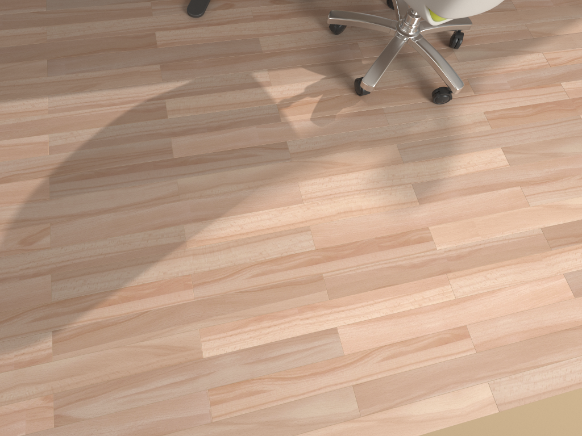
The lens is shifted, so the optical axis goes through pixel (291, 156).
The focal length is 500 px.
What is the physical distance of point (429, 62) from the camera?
6.46 feet

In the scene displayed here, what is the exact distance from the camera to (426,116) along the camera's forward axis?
200 cm

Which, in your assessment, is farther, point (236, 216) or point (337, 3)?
point (337, 3)

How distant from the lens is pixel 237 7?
2.17 metres

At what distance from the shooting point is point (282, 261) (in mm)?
1645

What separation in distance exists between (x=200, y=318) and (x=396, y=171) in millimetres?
865

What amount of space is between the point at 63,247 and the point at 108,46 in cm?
83

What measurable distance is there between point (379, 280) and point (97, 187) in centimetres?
100

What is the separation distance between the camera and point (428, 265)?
169 centimetres

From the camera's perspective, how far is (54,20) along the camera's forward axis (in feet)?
6.63

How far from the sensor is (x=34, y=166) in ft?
5.60

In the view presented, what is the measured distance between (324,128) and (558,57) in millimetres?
1165

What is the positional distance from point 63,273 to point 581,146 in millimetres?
1971

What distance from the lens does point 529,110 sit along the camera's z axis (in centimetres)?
207

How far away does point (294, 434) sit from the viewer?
1.41 meters

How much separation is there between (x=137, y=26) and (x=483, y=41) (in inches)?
59.1

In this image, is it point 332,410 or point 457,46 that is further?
point 457,46

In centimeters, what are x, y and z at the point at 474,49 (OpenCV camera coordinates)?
(81, -47, 221)

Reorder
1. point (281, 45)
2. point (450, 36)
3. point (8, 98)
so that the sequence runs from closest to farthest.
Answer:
point (8, 98), point (281, 45), point (450, 36)

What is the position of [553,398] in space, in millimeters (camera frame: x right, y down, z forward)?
(804, 743, 1533)

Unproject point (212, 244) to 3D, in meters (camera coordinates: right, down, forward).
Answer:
(-0.26, 0.29, 1.64)

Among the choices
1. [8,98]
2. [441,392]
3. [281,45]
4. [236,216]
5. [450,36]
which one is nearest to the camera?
[441,392]

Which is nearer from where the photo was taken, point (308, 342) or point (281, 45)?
point (308, 342)
